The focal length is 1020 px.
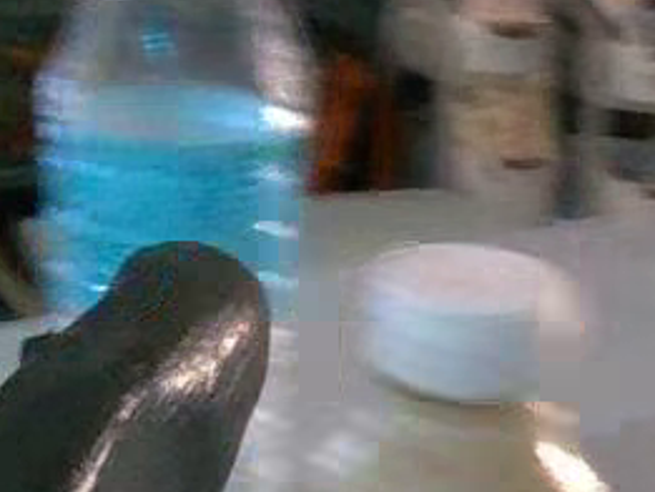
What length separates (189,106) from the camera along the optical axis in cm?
25.6

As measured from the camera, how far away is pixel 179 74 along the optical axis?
10.07 inches

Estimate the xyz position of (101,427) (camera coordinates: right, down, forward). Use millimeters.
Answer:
(-14, 12, 69)

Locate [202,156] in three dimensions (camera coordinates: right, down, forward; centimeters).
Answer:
(-3.0, -2.2, 25.9)

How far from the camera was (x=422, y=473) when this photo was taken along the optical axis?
0.197 m

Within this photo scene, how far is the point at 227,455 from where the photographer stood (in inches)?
3.59

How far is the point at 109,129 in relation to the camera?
260mm

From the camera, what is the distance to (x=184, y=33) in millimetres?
255

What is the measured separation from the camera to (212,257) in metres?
0.099

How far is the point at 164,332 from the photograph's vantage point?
8.2 centimetres

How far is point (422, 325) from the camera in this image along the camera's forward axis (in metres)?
0.193

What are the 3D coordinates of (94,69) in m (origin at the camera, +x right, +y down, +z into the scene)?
(-0.056, -0.043, 0.260)
